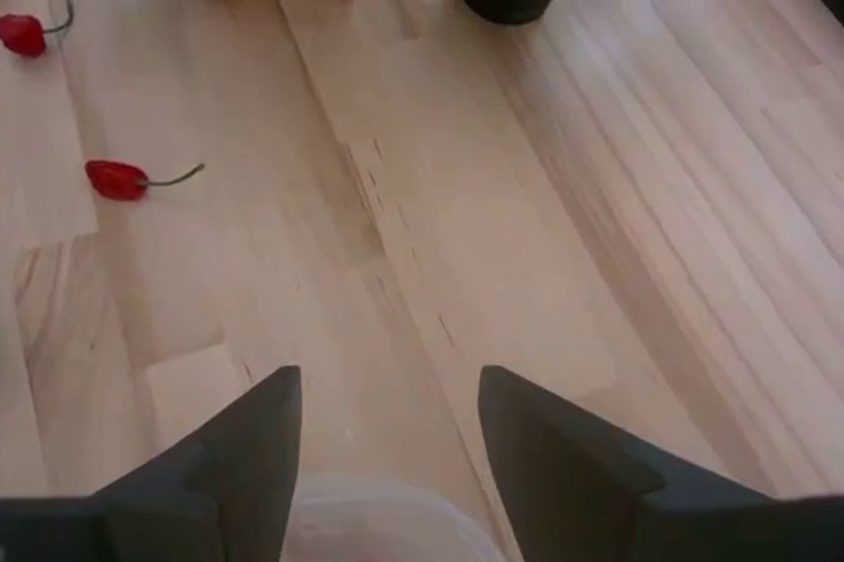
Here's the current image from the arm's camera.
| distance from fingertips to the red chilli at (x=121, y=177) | 22.5 centimeters |
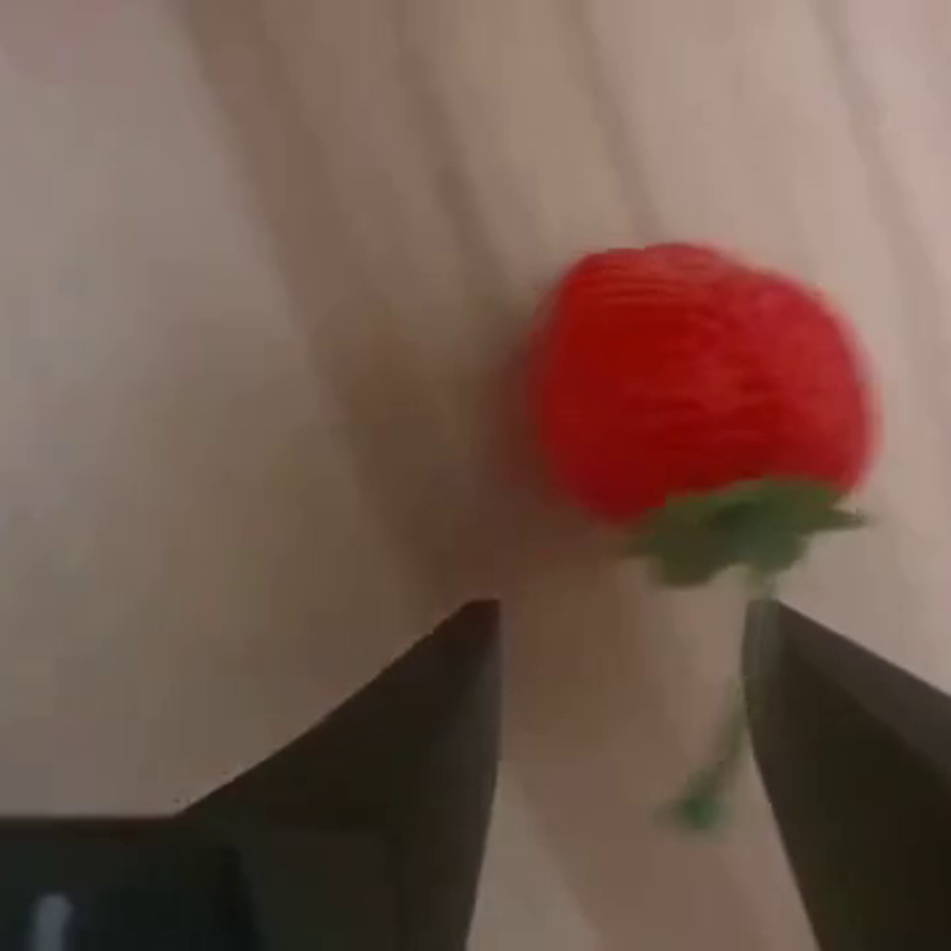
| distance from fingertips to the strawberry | 3.3 centimeters |
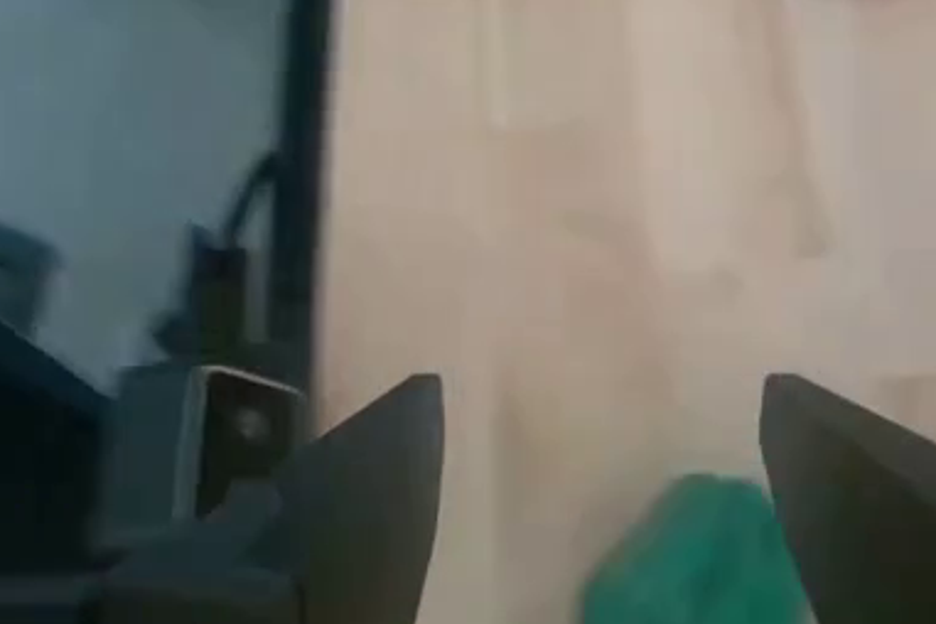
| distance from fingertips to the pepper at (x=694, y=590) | 6.6 centimeters |
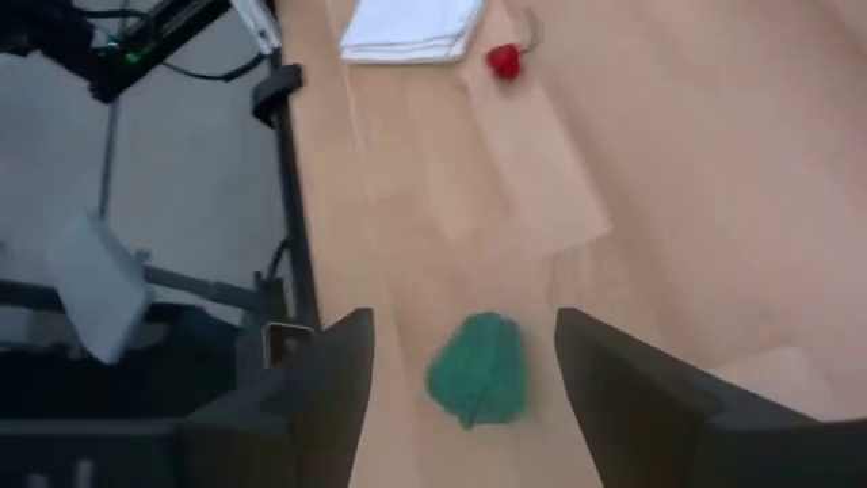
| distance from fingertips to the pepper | 10.6 centimeters |
